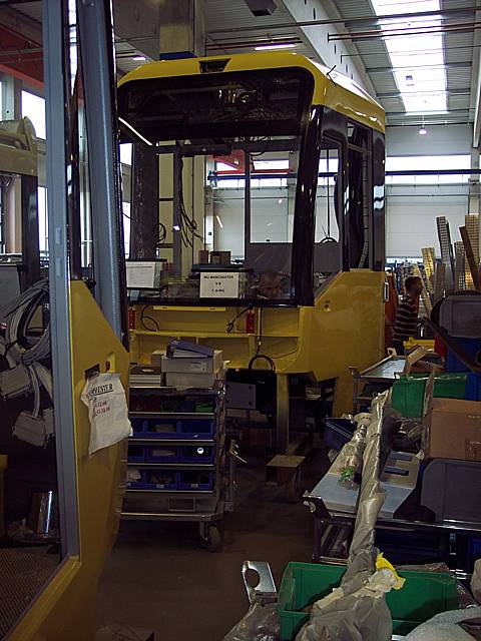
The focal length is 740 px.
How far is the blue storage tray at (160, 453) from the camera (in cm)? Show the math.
Endpoints: (145, 453), (178, 453)
Actual size: about 18.6 cm
Size in the image = 178 - 145 = 33 px
Depth = focal length * actual size / size in the image = 740 * 18.6 / 33 = 417.1 cm
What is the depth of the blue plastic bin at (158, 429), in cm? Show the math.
Endpoints: (141, 428), (177, 428)
Actual size: about 20.9 cm
Size in the image = 177 - 141 = 36 px
Depth = focal length * actual size / size in the image = 740 * 20.9 / 36 = 429.6 cm
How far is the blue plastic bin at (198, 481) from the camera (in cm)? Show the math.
Endpoints: (178, 479), (215, 479)
Actual size: about 20.8 cm
Size in the image = 215 - 178 = 37 px
Depth = focal length * actual size / size in the image = 740 * 20.8 / 37 = 416.0 cm
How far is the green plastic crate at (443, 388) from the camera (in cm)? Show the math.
Endpoints: (390, 398), (465, 393)
Actual size: about 36.4 cm
Size in the image = sqrt((465 - 390)^2 + (398 - 393)^2) = 75 px
Depth = focal length * actual size / size in the image = 740 * 36.4 / 75 = 359.1 cm
